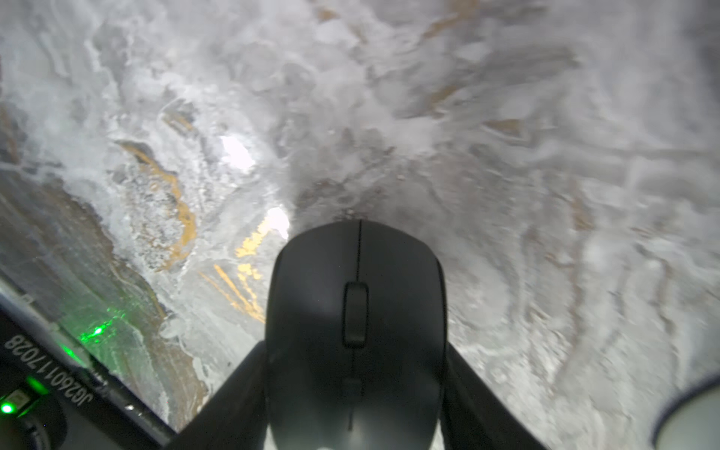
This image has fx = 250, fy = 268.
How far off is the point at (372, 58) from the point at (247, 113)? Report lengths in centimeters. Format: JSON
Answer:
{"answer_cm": 4.9}
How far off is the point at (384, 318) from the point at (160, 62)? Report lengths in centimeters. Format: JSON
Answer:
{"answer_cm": 11.0}
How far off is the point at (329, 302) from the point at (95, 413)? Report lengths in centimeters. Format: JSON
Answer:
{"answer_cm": 15.2}
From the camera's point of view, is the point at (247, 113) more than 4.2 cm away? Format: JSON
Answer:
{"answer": true}
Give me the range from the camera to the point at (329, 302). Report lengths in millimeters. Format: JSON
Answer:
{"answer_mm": 74}
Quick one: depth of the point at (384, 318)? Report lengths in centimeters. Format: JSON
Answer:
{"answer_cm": 7.4}
